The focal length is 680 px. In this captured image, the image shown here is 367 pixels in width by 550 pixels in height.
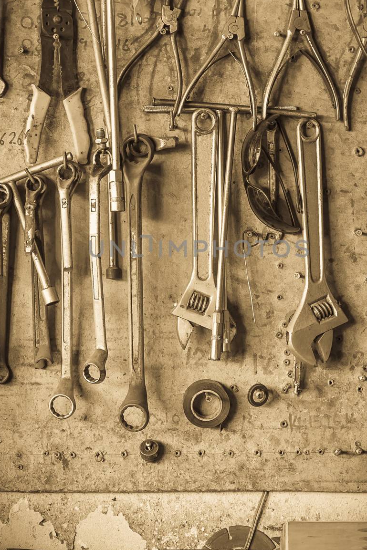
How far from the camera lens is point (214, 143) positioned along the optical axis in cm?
214

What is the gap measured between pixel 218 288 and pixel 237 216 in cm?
26

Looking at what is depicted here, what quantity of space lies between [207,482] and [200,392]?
28cm

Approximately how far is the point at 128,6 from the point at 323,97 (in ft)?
2.31

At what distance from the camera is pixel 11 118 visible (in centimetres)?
225

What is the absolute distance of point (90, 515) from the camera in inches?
86.5

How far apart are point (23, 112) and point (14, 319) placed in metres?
0.68

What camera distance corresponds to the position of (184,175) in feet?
7.30

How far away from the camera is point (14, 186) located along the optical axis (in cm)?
221

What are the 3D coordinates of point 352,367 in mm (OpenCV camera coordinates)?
(538, 294, 2182)

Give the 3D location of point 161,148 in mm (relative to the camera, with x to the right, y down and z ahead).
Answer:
(-70, -402, 2161)

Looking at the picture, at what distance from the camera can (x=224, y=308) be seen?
2.11m

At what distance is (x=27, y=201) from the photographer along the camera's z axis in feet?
7.16

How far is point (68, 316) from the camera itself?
2.16 meters

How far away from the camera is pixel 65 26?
7.27ft

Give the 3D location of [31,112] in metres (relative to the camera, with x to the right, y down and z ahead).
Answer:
(-0.49, -0.53, 2.21)

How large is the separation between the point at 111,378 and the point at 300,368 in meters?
0.61

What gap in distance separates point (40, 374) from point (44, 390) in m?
0.05
